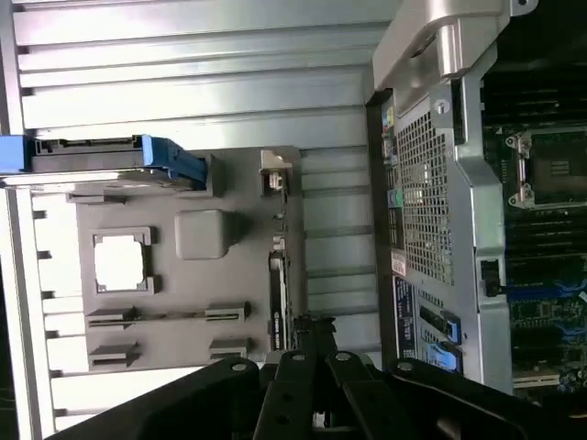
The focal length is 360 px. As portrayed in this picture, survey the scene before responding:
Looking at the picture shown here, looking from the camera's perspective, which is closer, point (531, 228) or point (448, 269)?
point (448, 269)

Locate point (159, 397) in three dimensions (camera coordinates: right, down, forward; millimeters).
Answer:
(-32, 41, 86)

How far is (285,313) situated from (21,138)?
0.653ft

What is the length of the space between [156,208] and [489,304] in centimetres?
28.9

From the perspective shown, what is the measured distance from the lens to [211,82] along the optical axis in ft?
1.144

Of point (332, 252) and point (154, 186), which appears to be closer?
point (154, 186)

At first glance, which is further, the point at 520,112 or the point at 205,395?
the point at 520,112

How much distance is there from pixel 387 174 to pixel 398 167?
2.9 cm

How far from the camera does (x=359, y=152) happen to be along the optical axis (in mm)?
350

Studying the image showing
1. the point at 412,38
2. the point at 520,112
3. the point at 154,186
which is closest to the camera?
the point at 412,38

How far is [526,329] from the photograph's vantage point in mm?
342

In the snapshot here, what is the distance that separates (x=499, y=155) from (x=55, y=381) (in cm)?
48.8

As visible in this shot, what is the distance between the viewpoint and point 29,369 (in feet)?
1.176

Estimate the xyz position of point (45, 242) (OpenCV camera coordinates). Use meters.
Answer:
(-0.245, 0.018, 0.354)

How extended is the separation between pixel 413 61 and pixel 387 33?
41 millimetres

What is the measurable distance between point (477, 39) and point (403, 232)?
153 millimetres

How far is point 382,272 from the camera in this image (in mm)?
339

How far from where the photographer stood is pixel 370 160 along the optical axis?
1.100 ft

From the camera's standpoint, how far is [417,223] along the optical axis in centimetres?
26.6

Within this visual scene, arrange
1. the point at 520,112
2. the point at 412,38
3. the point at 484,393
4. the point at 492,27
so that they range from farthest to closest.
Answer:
the point at 520,112 > the point at 412,38 > the point at 492,27 > the point at 484,393

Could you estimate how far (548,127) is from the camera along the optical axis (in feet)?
1.100

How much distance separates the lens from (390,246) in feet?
1.101

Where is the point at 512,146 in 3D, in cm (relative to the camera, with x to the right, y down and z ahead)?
(20.5, -7.3, 33.5)
